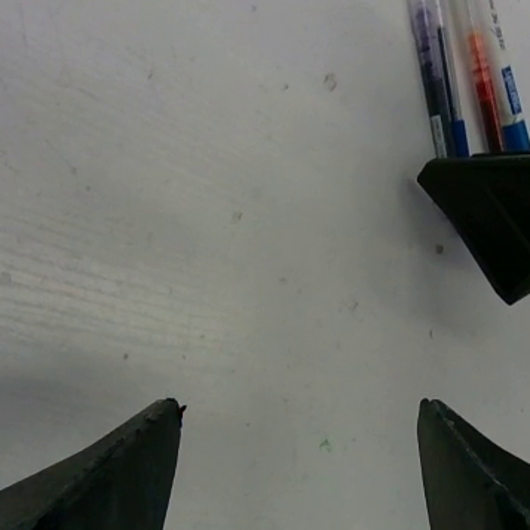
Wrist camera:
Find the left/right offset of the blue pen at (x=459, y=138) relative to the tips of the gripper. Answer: right: 7.6 cm
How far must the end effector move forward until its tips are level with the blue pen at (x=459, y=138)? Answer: ~20.3 cm
